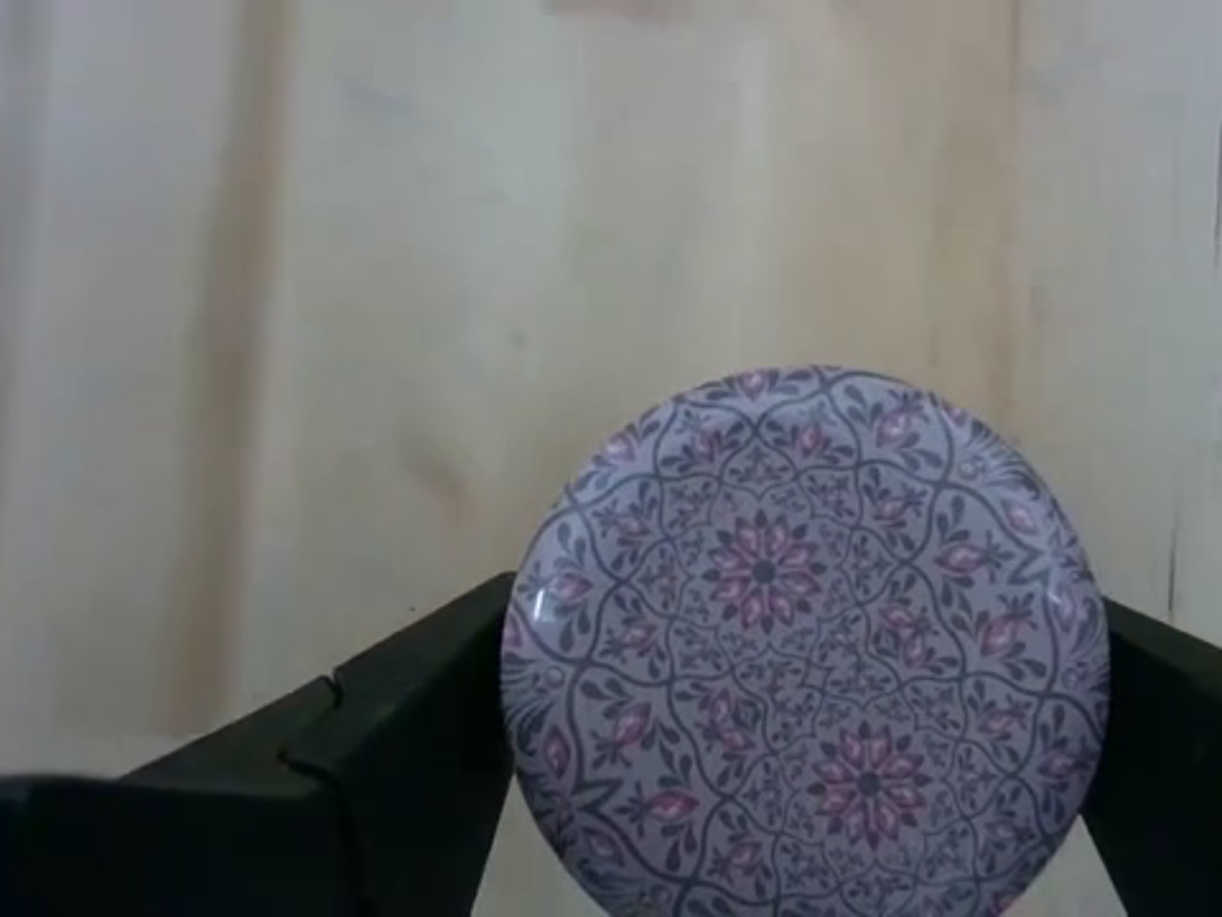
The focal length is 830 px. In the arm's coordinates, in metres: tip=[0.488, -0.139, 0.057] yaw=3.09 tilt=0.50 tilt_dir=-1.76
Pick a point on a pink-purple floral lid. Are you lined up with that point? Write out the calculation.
Pink-purple floral lid: at (808, 635)
Going straight down, the gripper lands at: (783, 610)
Gap right in the image: about -0.002 m
Gap up in the image: about -0.002 m
Image right, in the arm's axes = (cos(yaw), sin(yaw)) = (cos(3.09), sin(3.09)) = (-0.999, 0.052)
Image up, in the arm's axes = (-sin(yaw), cos(yaw)) = (-0.052, -0.999)
Move = gap right * image right + gap up * image up = -0.002 * (-0.999, 0.052) + (-0.002) * (-0.052, -0.999) = (0.002, 0.002) m
Target = tip + move = (0.488, -0.139) + (0.002, 0.002) = (0.490, -0.137) m
Distance to move = sqrt(0.002^2 + 0.002^2) = 0.003 m
Lined up (within 0.02 m)? 0.003 < 0.02, so yes
